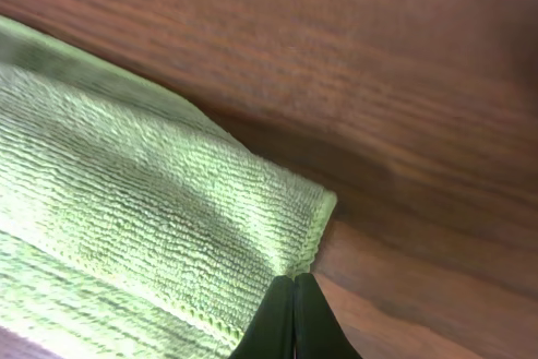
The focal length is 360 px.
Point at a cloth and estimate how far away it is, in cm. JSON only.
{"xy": [127, 228], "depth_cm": 14.0}
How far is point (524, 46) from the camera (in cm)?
14.8
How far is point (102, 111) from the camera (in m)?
0.153
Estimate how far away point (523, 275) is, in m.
0.141
